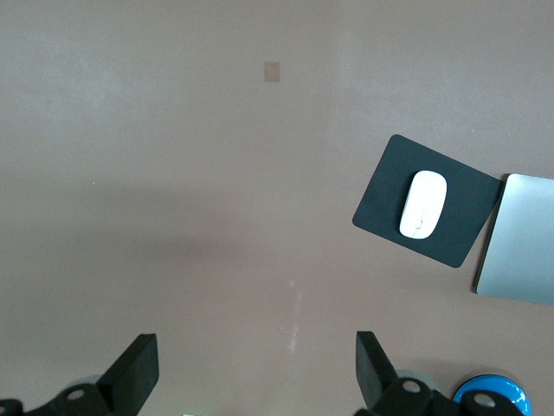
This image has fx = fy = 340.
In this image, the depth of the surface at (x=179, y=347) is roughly 0.619 m.
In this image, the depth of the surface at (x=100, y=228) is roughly 0.577 m.
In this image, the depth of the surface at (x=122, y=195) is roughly 0.565 m.
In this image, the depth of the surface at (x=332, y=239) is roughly 0.570 m.
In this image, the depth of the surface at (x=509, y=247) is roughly 0.556 m.
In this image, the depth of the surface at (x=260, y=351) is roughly 0.616 m.
